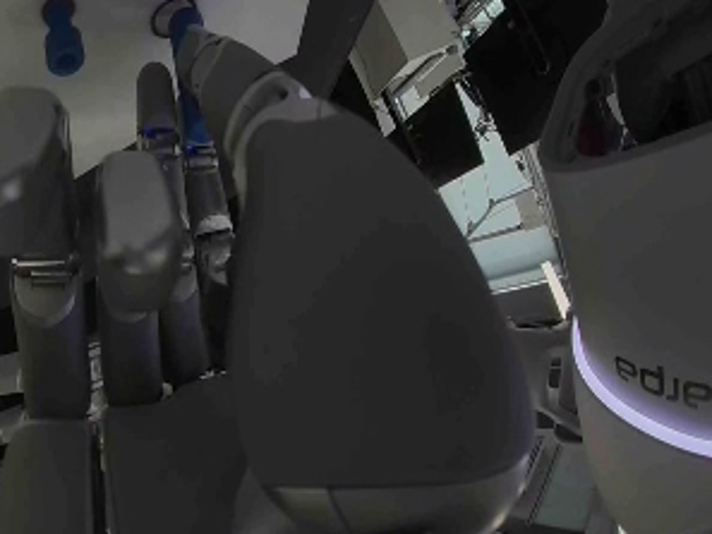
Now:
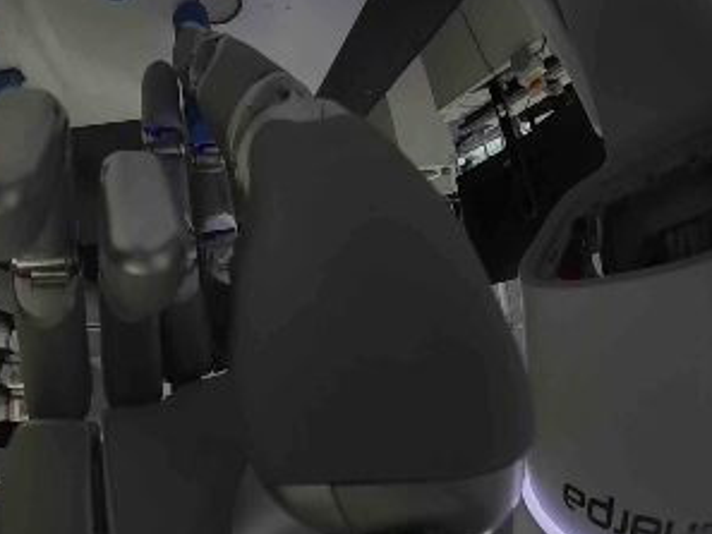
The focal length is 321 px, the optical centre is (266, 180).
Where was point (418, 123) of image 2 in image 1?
[413, 11]
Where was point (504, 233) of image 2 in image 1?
[523, 94]
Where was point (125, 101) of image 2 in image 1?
[122, 130]
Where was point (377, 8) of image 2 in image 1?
out of view
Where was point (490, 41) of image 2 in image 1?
out of view
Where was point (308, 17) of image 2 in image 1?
out of view
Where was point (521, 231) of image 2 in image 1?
[539, 87]
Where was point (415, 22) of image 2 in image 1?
out of view
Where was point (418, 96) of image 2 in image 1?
out of view
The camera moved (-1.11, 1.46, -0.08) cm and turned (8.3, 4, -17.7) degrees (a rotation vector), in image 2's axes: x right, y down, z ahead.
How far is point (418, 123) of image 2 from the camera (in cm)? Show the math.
Match in image 1: (413, 11)
Lens distortion: too large to triangulate
Depth by eye ~ 144.7 cm
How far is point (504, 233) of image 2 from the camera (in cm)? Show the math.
Match in image 1: (523, 94)
Lens distortion: too large to triangulate
Depth by eye ~ 92.4 cm
